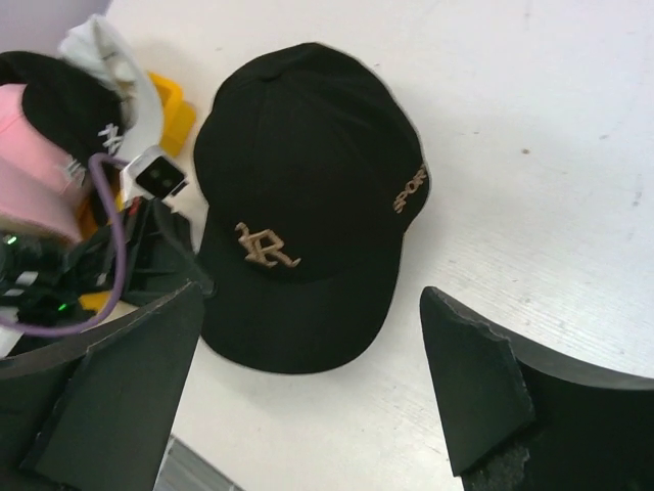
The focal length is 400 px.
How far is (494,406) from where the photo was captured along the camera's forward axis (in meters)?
0.086

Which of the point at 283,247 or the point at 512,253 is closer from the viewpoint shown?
the point at 283,247

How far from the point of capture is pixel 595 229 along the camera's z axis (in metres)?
0.394

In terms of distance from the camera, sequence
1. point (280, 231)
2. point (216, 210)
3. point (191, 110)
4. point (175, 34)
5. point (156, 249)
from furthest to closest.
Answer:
1. point (175, 34)
2. point (191, 110)
3. point (156, 249)
4. point (216, 210)
5. point (280, 231)

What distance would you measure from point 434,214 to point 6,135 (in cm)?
49.5

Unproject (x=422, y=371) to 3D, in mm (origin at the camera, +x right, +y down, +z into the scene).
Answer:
(101, 128, 425)

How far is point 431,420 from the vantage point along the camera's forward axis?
41.4 cm

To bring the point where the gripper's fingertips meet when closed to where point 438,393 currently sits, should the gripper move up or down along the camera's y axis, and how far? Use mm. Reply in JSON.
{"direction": "down", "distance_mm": 29}

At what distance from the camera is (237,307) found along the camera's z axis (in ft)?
1.083

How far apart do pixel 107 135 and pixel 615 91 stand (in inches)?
23.85

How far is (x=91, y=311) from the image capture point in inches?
16.47

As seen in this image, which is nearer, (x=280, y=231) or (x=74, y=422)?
(x=74, y=422)

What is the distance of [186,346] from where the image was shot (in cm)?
13.5

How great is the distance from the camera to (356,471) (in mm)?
430

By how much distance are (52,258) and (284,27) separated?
0.418 metres

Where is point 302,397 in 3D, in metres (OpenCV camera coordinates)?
(-0.028, 0.168, 0.462)

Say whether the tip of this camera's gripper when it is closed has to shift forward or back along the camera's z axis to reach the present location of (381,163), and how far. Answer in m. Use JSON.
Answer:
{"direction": "forward", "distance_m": 0.122}

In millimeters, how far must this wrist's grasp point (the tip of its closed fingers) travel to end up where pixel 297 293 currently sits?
166

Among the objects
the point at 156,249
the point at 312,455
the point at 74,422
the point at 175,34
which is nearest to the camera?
the point at 74,422

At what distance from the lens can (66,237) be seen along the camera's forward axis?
454 mm

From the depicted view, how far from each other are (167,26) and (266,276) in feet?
1.737

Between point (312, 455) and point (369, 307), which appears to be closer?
point (369, 307)

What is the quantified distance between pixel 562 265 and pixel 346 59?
29.2 centimetres

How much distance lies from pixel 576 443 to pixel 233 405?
482 millimetres

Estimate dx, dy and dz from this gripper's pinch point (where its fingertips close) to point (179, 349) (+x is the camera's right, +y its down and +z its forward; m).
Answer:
(-0.041, 0.015, -0.021)

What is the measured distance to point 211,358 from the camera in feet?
1.665

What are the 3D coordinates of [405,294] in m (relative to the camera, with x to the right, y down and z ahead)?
(0.086, 0.047, 0.444)
